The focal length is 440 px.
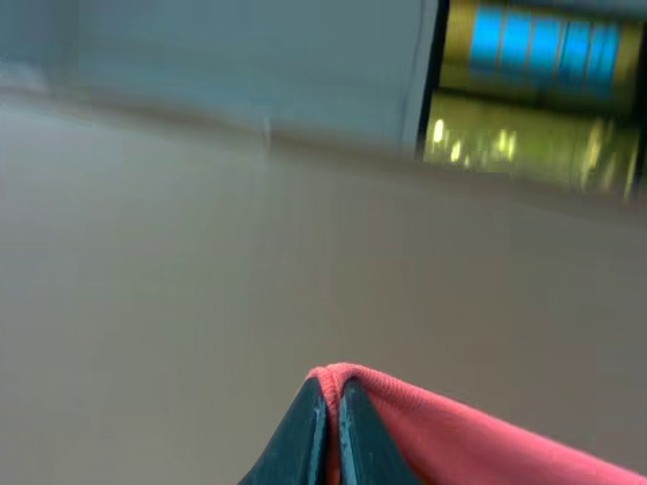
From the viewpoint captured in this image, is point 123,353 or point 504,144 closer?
point 123,353

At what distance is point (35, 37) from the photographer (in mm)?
2080

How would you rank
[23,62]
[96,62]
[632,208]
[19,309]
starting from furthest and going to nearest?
[96,62] > [23,62] > [19,309] > [632,208]

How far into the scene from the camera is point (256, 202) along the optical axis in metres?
0.51

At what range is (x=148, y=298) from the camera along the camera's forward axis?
1.716 ft

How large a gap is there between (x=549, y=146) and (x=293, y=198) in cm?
197.5

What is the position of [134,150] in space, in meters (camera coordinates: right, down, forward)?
(-0.226, -0.110, 0.529)

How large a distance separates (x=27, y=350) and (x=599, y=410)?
67.6cm

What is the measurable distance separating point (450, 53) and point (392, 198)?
1902 millimetres

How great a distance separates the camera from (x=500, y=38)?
2.08m

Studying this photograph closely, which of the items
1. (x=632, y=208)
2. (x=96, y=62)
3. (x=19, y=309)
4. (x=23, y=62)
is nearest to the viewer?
(x=632, y=208)

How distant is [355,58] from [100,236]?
188.6cm

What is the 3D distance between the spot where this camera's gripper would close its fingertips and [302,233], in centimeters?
41.7

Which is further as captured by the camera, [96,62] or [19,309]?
[96,62]

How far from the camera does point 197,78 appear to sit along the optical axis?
86.55 inches

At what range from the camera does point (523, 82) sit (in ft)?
6.80

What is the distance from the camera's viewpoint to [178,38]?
7.252ft

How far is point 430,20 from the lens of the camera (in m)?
2.10

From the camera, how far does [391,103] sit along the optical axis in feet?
6.96

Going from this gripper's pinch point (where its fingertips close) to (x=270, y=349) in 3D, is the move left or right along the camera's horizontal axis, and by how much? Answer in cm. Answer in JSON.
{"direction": "left", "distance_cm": 6.3}

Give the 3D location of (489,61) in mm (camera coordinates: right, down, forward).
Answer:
(808, -879, 2086)

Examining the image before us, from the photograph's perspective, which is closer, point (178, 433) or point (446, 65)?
point (178, 433)

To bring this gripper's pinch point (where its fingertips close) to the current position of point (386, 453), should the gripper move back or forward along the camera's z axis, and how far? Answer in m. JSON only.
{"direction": "back", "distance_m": 0.033}

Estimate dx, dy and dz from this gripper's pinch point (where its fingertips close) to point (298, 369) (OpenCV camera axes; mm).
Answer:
(-31, 113, 411)

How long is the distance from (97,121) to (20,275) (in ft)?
0.69

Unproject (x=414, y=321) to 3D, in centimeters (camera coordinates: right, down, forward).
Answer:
(10.4, 9.0, 49.7)

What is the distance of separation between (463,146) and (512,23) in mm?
630
